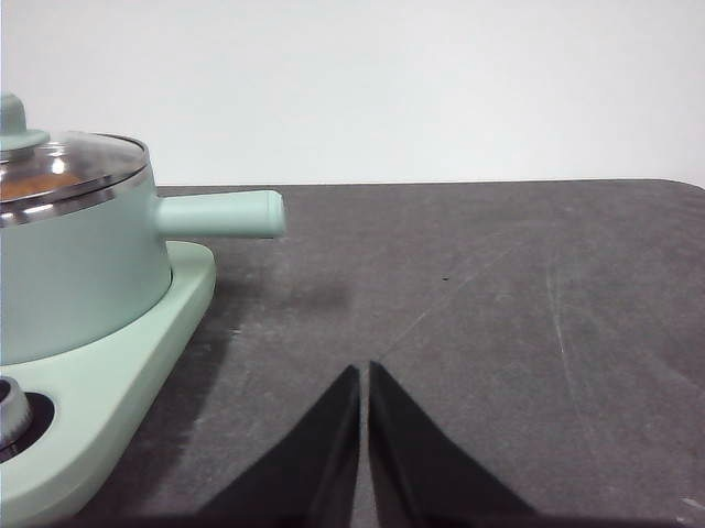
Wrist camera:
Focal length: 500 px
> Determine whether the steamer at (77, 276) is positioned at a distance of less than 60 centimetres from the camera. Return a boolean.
True
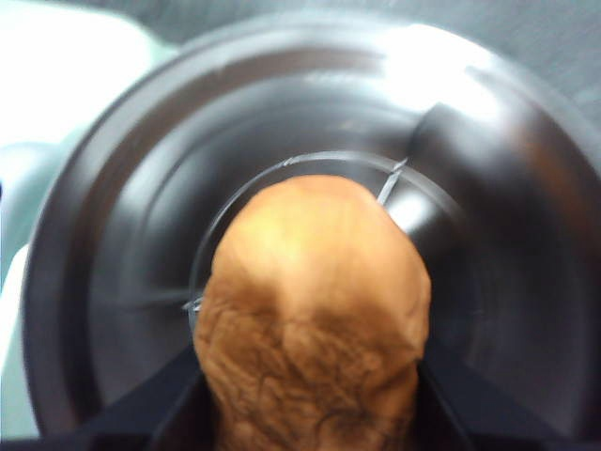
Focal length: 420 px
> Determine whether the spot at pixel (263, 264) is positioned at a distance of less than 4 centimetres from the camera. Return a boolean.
False
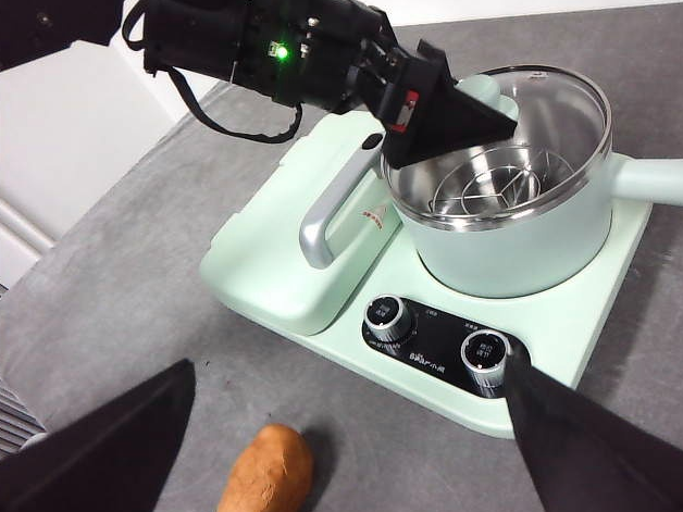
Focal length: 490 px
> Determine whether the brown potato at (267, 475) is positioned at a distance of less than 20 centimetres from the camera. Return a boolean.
False
